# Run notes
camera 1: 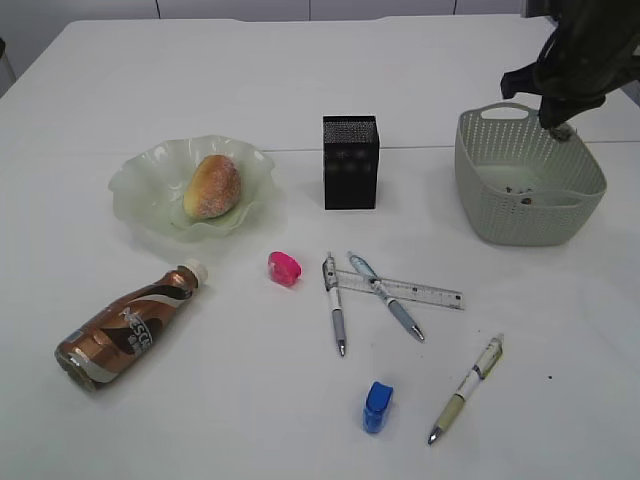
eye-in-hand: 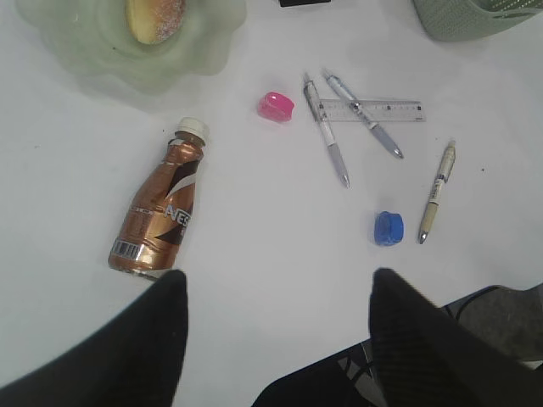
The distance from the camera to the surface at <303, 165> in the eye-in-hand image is 50 centimeters.
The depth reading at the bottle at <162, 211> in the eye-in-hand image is 39 centimeters.
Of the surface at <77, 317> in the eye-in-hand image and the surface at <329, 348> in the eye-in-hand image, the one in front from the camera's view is the surface at <77, 317> in the eye-in-hand image.
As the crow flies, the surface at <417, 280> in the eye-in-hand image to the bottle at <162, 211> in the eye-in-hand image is 32 centimeters.
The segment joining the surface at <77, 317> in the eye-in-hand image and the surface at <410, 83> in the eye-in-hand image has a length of 48 centimeters.
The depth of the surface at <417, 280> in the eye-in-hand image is 51 centimeters.
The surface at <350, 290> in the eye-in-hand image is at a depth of 49 centimeters.
